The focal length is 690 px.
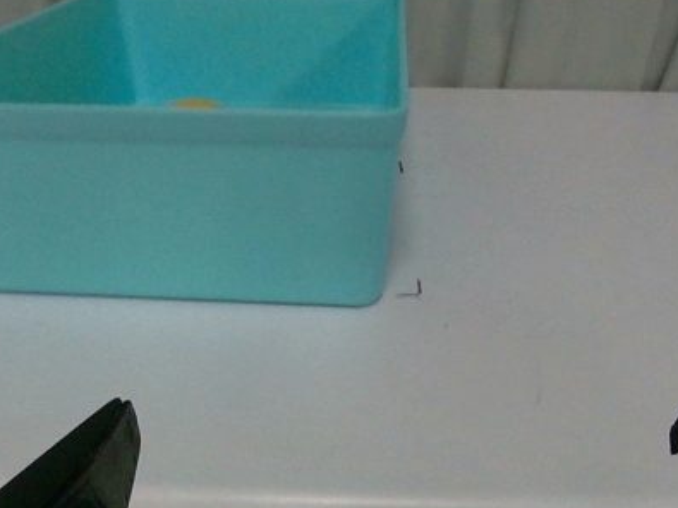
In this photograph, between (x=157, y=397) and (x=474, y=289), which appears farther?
(x=474, y=289)

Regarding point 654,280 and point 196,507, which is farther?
point 654,280

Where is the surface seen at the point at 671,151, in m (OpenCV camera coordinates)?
(0.271, -0.083, 0.555)

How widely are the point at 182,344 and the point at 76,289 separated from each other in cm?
7.5

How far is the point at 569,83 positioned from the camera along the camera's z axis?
66.6 centimetres

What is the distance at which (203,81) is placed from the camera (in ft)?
1.941

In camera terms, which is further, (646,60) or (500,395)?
(646,60)

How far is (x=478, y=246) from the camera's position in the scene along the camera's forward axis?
42.9 centimetres

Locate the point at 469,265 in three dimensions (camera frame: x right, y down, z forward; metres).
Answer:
(0.077, 0.007, 0.407)

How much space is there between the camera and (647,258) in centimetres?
42.8

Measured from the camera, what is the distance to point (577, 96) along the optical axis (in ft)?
2.149

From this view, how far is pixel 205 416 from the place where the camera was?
299 millimetres

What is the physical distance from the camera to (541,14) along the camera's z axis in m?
0.626

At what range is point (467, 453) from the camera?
28.0 cm

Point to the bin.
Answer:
[155, 206]

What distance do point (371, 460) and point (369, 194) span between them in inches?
4.73

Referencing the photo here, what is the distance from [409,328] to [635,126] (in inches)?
14.32

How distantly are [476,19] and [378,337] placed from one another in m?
0.397
